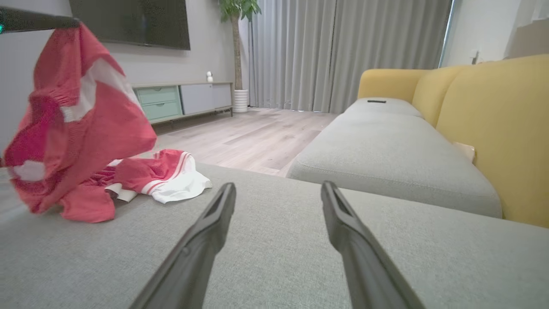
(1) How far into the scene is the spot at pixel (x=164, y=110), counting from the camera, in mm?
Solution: 2212 mm.
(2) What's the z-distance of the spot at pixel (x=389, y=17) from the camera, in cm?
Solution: 294.0 cm.
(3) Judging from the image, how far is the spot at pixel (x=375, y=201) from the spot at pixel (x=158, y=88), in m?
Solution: 2.369 m.
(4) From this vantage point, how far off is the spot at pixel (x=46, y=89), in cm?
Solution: 24.2 cm.
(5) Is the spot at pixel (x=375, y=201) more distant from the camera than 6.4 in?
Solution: Yes.
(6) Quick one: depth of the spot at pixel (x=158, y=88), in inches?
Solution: 83.0 in.
